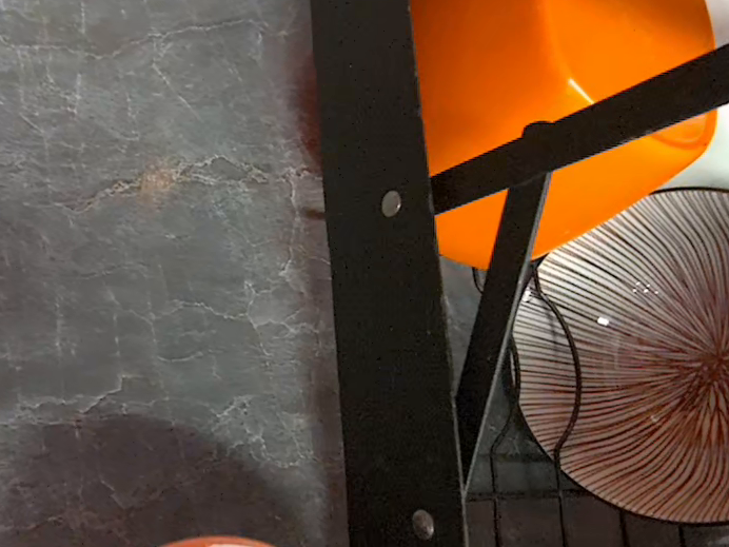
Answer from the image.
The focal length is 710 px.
Operator: If I'm looking through this camera, how far away is the spot at pixel <676, 115>, in centimeters? Leave out the unit.
Robot: 19.4
Operator: Which is the far one, the spot at pixel <608, 524> or the spot at pixel <212, 546>?
Robot: spot at pixel <608, 524>
Operator: From where this photo was taken, how far away is the spot at pixel <704, 16>, in centimeters? Leave out the unit.
Robot: 29.9
Operator: Estimate the distance that separates the spot at pixel <613, 114> and the spot at pixel <695, 22>. Answer in centimeters. Leave out the unit.
Robot: 11.2
Operator: i need the depth for the spot at pixel <613, 114>
Answer in centimeters. Leave out the unit.
Robot: 20.4
